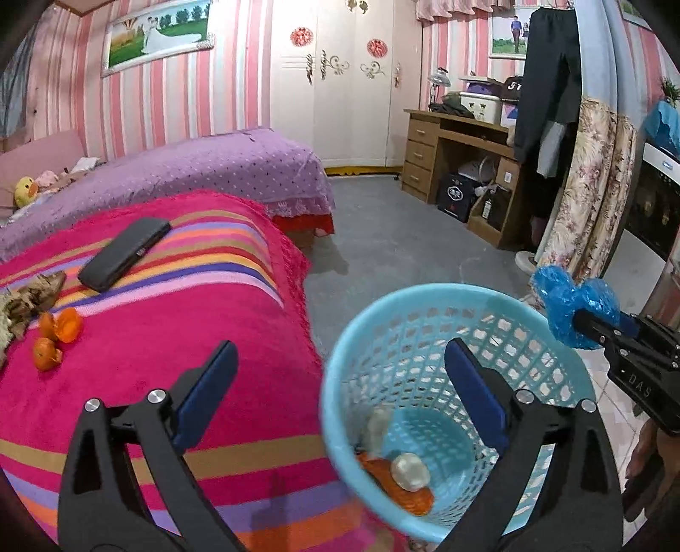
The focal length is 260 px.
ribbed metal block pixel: not in frame
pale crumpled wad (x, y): x=409, y=471
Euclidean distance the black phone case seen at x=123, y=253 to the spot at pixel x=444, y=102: 2.285 m
